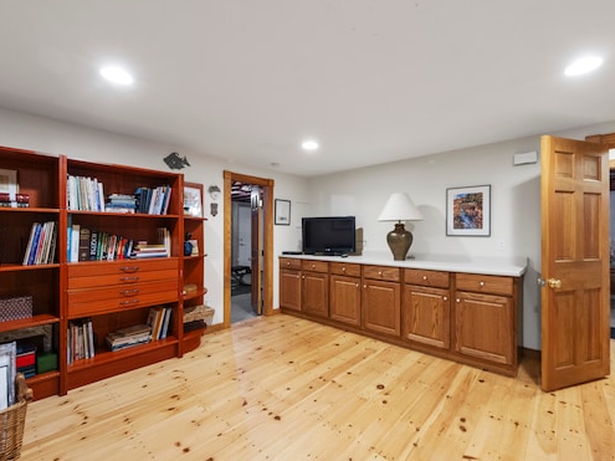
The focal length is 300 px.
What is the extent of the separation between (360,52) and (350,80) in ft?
0.94

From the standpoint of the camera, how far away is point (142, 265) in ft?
9.06

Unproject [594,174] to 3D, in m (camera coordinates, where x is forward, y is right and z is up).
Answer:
(2.31, 2.39, 0.46)

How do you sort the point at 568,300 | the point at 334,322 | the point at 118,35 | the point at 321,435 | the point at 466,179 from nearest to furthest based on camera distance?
the point at 118,35 < the point at 321,435 < the point at 568,300 < the point at 466,179 < the point at 334,322

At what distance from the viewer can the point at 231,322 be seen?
13.3 feet

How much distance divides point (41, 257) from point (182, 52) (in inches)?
75.2

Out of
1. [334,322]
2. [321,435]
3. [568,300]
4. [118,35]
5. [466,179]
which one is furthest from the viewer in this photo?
[334,322]

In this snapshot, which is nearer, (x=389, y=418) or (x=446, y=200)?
(x=389, y=418)

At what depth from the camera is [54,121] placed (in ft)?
8.71

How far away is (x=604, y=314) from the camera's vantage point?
230cm

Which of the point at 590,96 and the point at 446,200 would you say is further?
the point at 446,200

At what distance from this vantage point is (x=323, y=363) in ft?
9.14

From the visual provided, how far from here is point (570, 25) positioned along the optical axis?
127 cm

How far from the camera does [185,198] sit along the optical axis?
343 cm

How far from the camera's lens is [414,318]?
3015 millimetres

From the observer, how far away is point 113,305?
2.60 meters

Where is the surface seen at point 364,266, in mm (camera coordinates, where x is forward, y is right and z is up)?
(3460, 689, -423)

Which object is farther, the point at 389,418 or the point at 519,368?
the point at 519,368

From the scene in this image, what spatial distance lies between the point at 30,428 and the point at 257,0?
2.76 metres

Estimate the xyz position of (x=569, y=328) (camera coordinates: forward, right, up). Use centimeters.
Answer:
(224, 210, -78)

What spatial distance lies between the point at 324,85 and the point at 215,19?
76 cm

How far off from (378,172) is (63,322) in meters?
3.60

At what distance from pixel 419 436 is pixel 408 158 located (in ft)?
9.71
